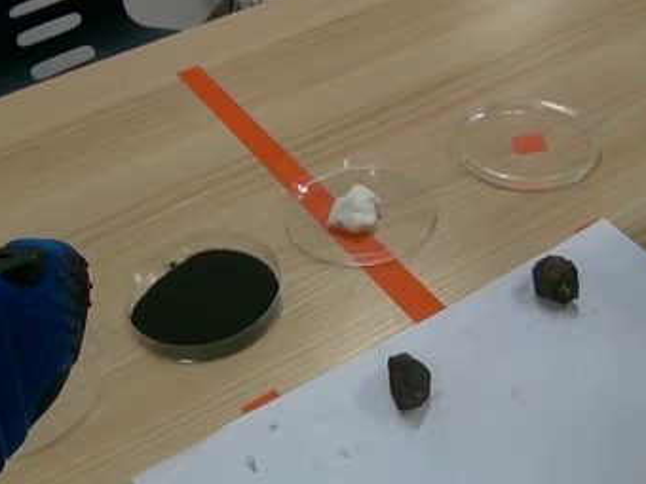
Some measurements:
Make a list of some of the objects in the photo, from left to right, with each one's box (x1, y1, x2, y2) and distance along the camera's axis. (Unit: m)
- petri dish: [13, 309, 106, 459], 0.380 m
- petri dish: [127, 232, 281, 363], 0.420 m
- black powder: [131, 249, 279, 347], 0.419 m
- petri dish: [283, 161, 437, 266], 0.461 m
- white powder chunk: [329, 184, 382, 233], 0.444 m
- dark brown rock: [388, 353, 431, 412], 0.352 m
- petri dish: [456, 101, 600, 192], 0.495 m
- red plastic part: [511, 133, 547, 156], 0.496 m
- dark brown rock: [532, 256, 580, 306], 0.386 m

